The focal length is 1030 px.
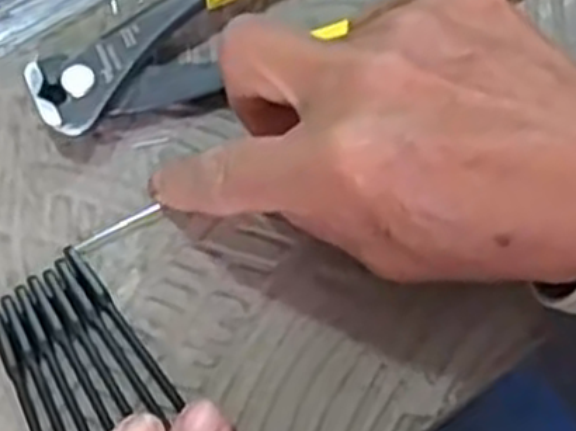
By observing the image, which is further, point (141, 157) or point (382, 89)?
point (141, 157)

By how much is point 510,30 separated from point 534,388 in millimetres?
287

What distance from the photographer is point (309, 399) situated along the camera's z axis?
0.973 ft

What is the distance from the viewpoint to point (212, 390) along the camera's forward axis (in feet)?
0.97

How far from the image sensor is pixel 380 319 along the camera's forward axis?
1.001ft

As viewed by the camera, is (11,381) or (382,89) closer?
(382,89)

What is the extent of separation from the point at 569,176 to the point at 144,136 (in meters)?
0.13

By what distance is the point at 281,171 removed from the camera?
0.26 metres

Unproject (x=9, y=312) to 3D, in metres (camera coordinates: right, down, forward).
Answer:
(-0.080, 0.027, 0.296)

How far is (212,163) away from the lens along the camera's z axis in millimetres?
272

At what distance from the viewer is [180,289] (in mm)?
305

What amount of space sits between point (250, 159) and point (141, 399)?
78 mm

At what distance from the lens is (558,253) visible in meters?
0.25

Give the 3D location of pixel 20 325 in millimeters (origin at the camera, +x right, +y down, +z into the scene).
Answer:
(-76, 31, 295)

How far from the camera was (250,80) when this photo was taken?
0.28m

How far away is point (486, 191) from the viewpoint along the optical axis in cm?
24.5

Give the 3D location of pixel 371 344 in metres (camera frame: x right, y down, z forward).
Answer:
(0.024, 0.037, 0.303)

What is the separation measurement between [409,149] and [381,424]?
0.09 metres

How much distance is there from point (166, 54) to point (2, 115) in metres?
0.06

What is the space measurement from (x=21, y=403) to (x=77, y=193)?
0.207 ft
